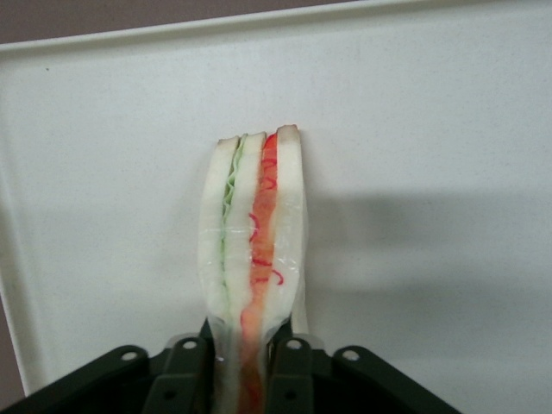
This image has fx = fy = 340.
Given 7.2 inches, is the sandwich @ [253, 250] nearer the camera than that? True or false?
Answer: true
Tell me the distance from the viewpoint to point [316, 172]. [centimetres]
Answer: 20 centimetres
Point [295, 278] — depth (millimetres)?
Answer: 135 millimetres
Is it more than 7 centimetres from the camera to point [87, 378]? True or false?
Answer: true
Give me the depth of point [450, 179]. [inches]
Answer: 7 inches
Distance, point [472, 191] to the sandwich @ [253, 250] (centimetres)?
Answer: 13 centimetres
